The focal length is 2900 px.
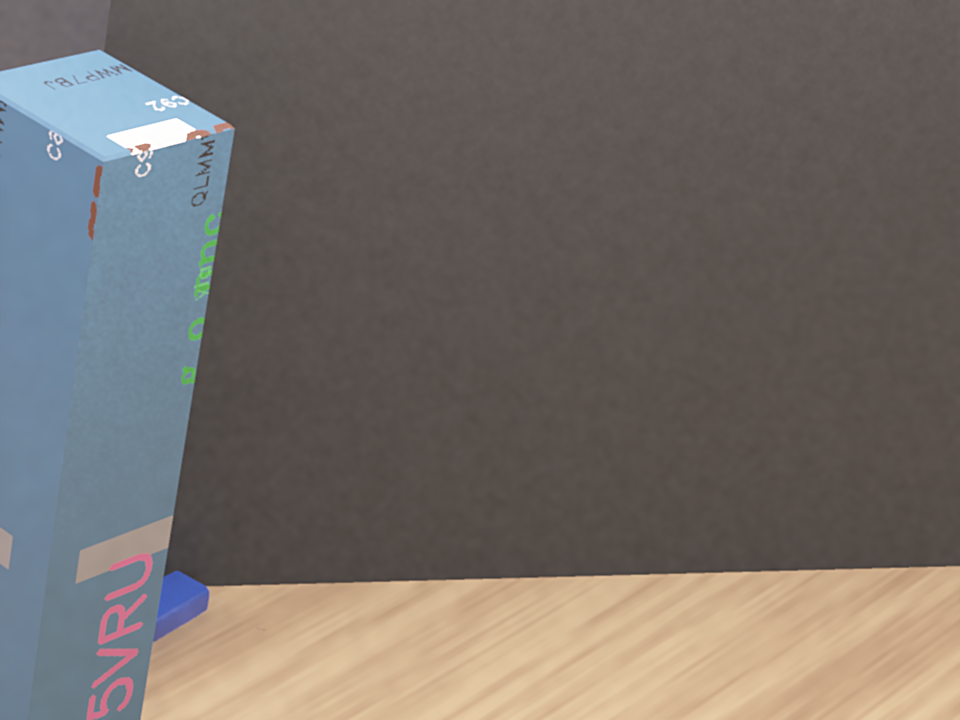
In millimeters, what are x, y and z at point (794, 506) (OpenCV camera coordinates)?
(93, 43, 855)

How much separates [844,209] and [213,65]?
0.625ft

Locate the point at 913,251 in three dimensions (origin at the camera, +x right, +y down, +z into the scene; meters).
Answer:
(0.123, -0.031, 0.822)

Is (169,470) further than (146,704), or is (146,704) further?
(146,704)

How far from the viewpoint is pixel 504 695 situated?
2.566 ft

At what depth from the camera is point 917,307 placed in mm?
833

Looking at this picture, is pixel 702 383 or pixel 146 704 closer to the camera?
pixel 146 704

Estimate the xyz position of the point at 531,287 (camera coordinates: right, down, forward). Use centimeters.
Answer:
(1.4, -2.0, 78.6)

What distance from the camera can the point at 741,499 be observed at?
84.8 centimetres

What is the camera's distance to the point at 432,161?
0.756m

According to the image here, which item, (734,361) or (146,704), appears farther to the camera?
(734,361)

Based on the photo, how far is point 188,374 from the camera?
67.0 cm

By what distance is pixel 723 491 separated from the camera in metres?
0.844

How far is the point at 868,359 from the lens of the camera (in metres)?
0.836

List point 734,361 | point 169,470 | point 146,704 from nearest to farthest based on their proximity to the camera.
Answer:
point 169,470 → point 146,704 → point 734,361

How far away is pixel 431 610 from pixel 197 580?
0.217 feet

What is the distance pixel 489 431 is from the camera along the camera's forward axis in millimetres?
806

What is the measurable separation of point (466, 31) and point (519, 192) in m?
0.051

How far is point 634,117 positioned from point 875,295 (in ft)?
0.334

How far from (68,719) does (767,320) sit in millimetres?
238

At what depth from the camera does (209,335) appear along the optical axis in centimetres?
76.1

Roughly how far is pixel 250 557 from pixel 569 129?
14.9 cm

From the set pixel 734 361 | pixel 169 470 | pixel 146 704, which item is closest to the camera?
pixel 169 470
